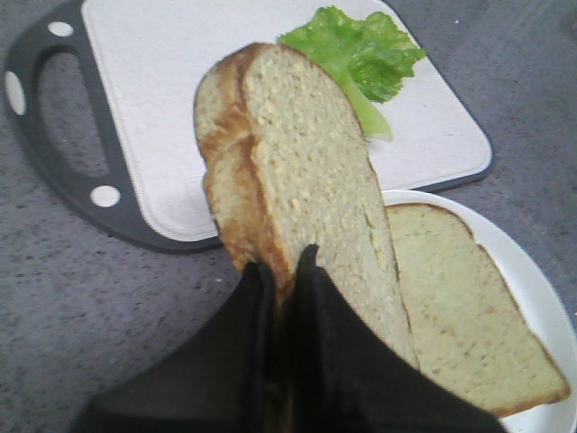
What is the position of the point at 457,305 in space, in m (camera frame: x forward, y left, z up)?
(0.276, -0.104, -0.067)

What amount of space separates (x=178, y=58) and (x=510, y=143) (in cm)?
30.6

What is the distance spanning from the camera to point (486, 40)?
0.50m

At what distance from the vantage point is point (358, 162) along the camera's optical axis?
0.18 metres

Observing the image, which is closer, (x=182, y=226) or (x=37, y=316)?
(x=37, y=316)

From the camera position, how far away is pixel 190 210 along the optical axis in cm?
28.2

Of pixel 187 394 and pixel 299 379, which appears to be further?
pixel 299 379

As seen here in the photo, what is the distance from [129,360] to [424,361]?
0.16 m

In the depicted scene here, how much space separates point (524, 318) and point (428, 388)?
0.26 m

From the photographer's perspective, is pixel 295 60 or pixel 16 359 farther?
pixel 16 359

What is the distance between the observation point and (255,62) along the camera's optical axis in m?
0.13

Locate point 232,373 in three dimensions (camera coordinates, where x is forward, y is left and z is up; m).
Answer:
(0.067, 0.009, -0.027)

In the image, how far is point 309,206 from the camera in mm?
133

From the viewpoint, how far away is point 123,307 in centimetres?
24.6

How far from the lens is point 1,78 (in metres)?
0.30

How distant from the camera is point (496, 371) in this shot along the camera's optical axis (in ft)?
0.85

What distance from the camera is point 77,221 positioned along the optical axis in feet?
0.87

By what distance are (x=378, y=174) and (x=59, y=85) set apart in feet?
0.79

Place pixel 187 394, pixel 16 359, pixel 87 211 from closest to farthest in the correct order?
pixel 187 394, pixel 16 359, pixel 87 211

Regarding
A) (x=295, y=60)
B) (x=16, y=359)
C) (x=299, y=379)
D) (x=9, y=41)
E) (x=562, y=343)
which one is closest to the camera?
(x=299, y=379)

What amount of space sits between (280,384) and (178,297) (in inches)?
6.42

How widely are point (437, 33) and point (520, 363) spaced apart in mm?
351

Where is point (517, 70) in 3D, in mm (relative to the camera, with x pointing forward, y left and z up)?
(483, -248, 136)
